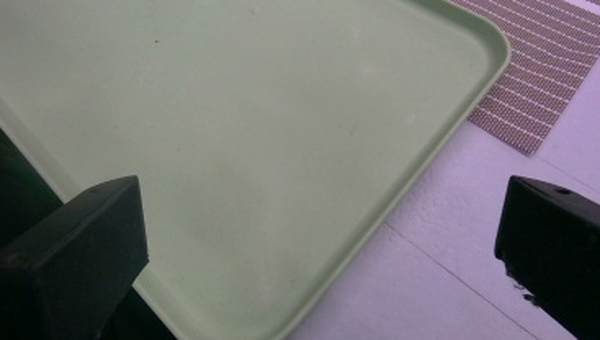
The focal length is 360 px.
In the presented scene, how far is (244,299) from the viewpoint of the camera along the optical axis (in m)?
0.17

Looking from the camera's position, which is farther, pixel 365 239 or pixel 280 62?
pixel 280 62

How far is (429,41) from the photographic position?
0.814ft

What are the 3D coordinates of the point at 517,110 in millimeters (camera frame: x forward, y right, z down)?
(224, 135, -37)

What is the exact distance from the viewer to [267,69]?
0.24 meters

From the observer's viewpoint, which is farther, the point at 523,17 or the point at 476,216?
the point at 523,17

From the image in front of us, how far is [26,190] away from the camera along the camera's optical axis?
7.48 inches

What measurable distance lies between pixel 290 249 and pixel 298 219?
0.02 metres

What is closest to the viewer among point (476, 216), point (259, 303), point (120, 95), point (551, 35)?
point (259, 303)

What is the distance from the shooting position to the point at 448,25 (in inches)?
10.04

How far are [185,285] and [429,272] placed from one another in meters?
0.12

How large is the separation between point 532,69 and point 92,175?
0.29 metres

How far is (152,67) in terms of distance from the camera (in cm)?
23.6

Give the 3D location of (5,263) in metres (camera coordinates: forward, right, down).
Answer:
(0.053, -0.045, 0.014)

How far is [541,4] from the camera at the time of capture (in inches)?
10.83

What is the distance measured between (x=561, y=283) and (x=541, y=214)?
1.4cm

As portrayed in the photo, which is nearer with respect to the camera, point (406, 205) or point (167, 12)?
point (406, 205)

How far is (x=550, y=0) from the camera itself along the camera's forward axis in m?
0.28

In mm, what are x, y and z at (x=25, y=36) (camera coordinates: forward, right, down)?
(250, -201, -98)

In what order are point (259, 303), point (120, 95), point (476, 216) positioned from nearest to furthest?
1. point (259, 303)
2. point (476, 216)
3. point (120, 95)

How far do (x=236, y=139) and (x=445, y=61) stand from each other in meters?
0.15

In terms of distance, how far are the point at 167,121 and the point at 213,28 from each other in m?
0.09

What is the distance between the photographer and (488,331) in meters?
0.16
